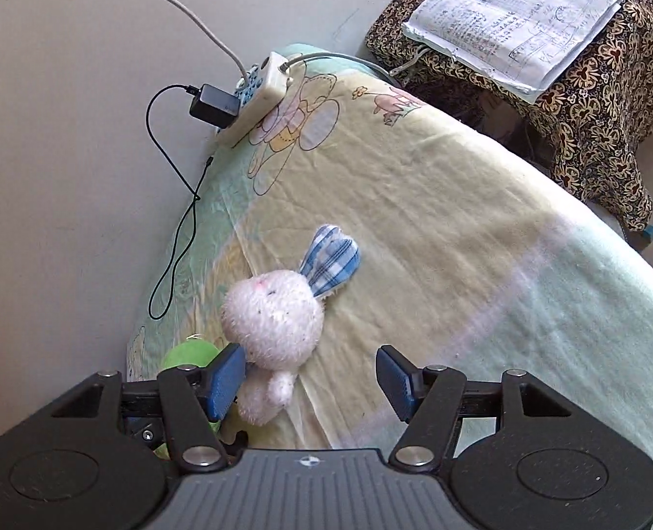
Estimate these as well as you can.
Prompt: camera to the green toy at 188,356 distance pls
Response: 330mm

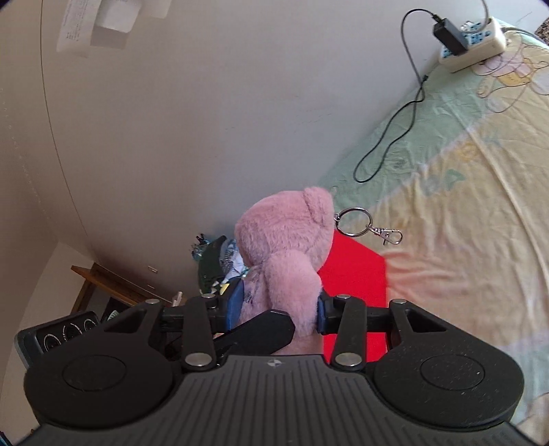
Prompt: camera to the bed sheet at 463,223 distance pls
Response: 260mm

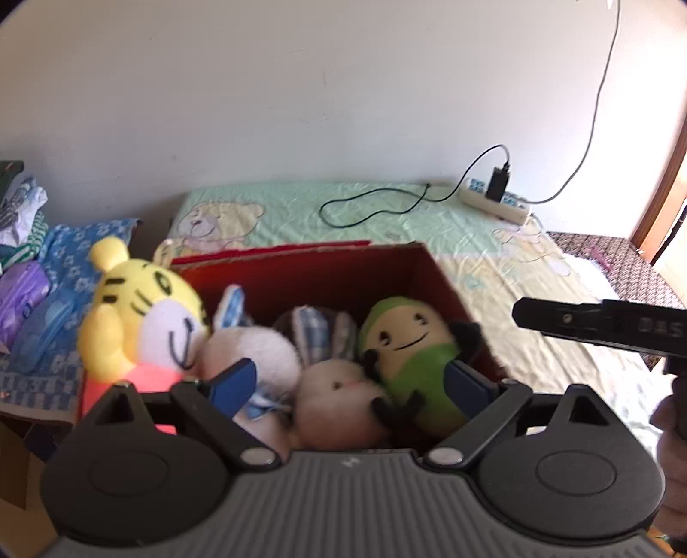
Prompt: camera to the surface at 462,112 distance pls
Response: 590mm

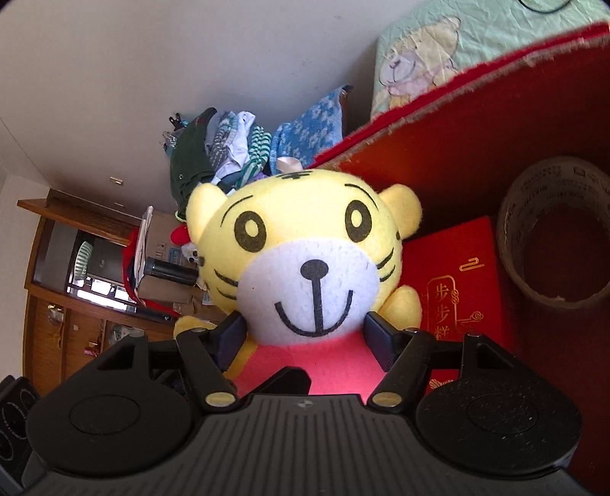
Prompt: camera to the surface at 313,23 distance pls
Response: 410mm

